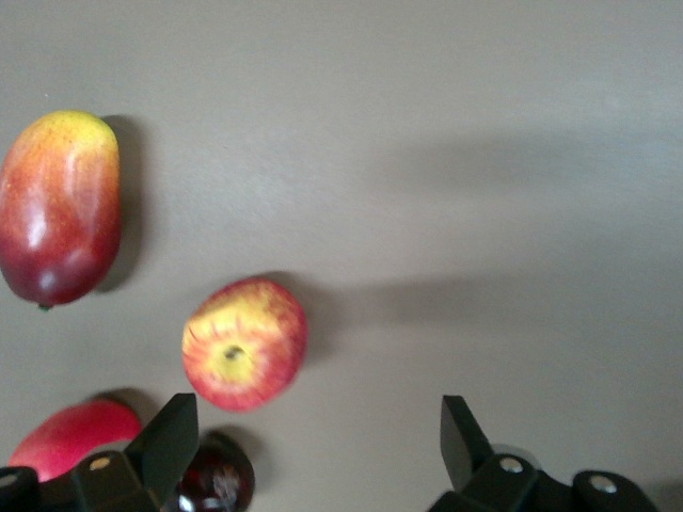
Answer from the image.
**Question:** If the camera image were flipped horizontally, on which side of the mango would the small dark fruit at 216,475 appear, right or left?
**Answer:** Left

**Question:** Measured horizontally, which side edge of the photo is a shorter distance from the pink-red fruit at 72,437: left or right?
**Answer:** Left

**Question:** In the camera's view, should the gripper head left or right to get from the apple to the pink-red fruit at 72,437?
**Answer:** Left

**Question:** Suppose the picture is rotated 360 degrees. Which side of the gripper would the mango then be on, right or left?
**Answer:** Left

